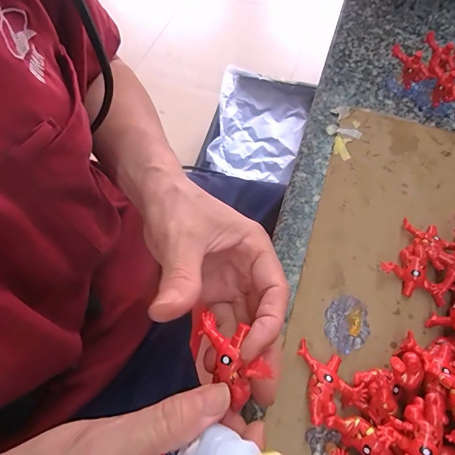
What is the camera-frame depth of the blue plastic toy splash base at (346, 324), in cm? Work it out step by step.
Edges: (346, 294), (346, 354)
Physical size across the line of sight ≈ 4.3 cm
Apparent size = 354 - 294 = 60 px
Focal length ≈ 360 px
Depth = focal length · physical size / apparent size = 360 · 4.3 / 60 = 25.8 cm
